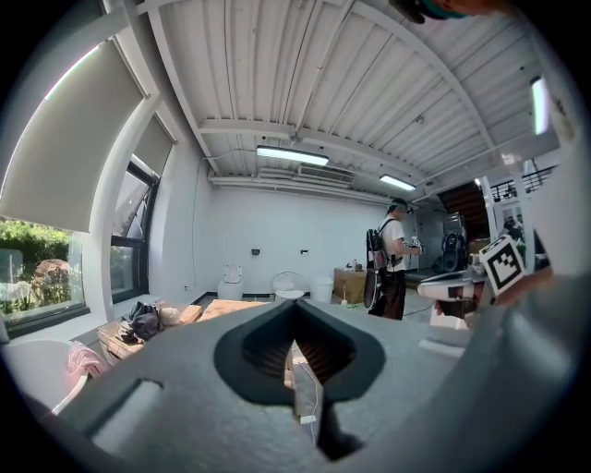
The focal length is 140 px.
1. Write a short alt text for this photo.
Fisheye gripper view of a white-walled workshop
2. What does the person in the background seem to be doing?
Standing or walking with a backpack on
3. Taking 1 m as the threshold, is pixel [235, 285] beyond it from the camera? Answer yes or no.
yes
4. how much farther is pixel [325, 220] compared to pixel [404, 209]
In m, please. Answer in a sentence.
Pixel [325, 220] sits 2.24 m further back.
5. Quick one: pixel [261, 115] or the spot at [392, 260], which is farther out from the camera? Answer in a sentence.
The farther one is pixel [261, 115].
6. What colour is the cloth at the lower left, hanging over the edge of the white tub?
The cloth is pink.
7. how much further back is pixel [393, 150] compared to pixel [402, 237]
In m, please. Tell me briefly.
Roughly 0.84 m.
